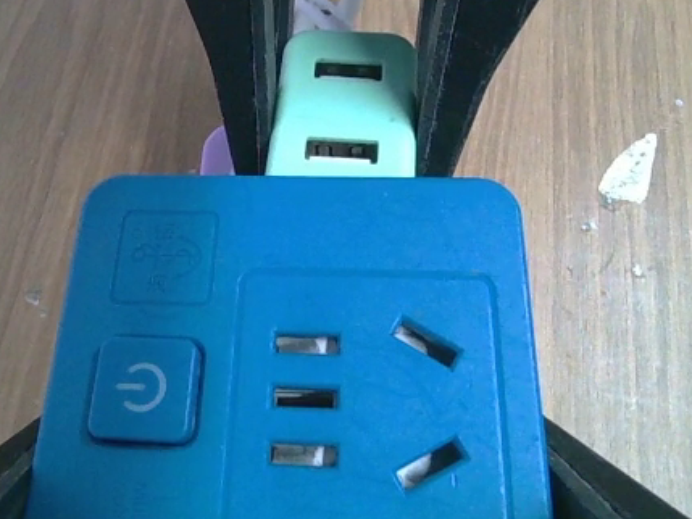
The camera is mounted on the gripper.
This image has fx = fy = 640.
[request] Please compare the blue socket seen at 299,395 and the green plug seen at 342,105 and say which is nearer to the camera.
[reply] the blue socket
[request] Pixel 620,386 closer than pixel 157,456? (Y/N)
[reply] N
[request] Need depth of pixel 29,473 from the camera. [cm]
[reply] 7.3 cm
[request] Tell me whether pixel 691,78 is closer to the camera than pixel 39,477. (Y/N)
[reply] N
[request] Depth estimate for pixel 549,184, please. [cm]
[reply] 19.6 cm
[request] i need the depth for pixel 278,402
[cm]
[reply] 7.6 cm
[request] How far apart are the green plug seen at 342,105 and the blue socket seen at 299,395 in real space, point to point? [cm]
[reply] 5.6 cm
